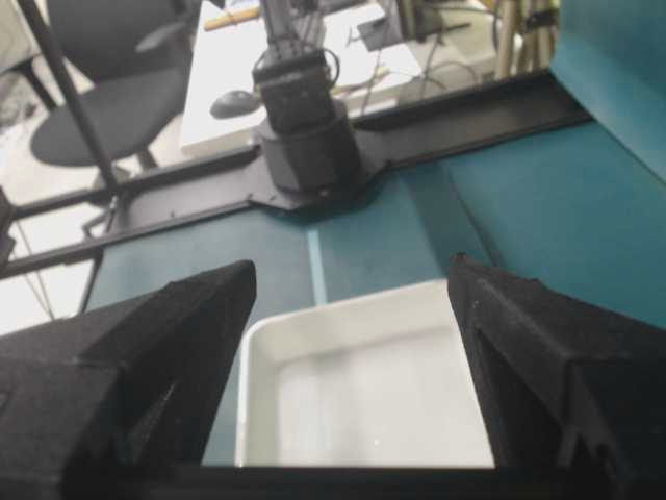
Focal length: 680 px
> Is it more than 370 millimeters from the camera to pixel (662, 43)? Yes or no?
Yes
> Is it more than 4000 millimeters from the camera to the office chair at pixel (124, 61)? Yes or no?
No
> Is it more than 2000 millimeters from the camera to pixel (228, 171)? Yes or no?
No
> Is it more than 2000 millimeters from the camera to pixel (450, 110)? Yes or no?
No
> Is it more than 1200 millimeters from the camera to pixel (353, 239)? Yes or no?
No
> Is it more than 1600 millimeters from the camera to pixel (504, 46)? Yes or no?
No
